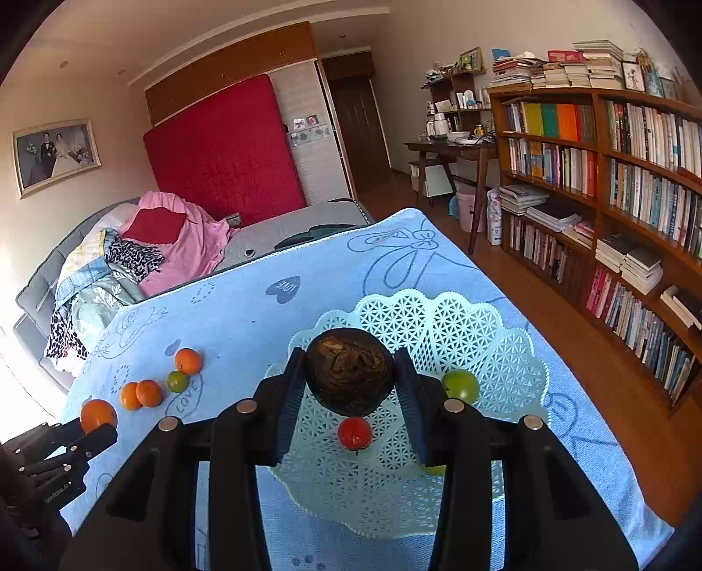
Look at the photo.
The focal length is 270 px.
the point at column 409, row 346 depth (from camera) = 26 centimeters
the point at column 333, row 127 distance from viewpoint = 299 centimeters
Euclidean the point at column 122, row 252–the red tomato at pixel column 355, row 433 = 157 centimeters
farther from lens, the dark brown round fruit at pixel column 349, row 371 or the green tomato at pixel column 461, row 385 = The green tomato
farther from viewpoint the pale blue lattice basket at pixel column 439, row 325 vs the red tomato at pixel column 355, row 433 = The pale blue lattice basket
